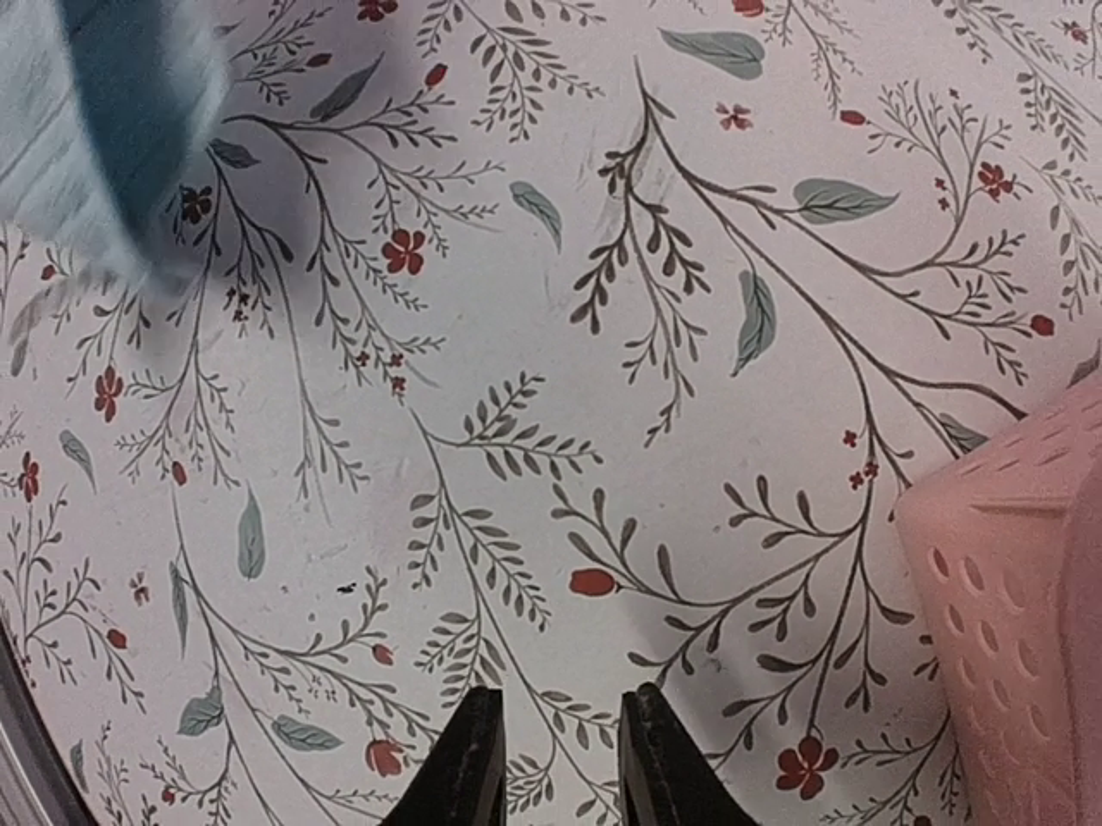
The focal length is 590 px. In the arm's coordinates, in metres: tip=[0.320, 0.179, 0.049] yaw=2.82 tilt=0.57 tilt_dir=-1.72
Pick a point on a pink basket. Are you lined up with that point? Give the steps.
Pink basket: at (1001, 532)
Where the gripper would land: (581, 642)
Offset right in the picture: about 0.077 m
Offset up in the picture: about 0.028 m
Picture right, in the arm's axes = (cos(yaw), sin(yaw)) = (cos(2.82), sin(2.82)) = (-0.949, 0.316)
Picture up, in the arm's axes = (-sin(yaw), cos(yaw)) = (-0.316, -0.949)
Move = offset right * picture right + offset up * picture up = 0.077 * (-0.949, 0.316) + 0.028 * (-0.316, -0.949) = (-0.082, -0.002) m
Target = tip + move = (0.320, 0.179) + (-0.082, -0.002) = (0.238, 0.177) m
Length of the move = sqrt((-0.082)^2 + (-0.002)^2) = 0.082 m
Lined up (within 0.02 m)? 0.082 >= 0.02, so no
